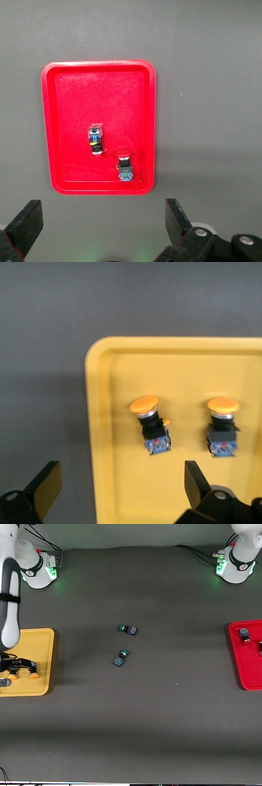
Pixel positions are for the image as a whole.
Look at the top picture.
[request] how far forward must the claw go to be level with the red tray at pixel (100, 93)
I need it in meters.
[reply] 0.368 meters
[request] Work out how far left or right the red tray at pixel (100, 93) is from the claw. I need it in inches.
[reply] 1.3 inches left
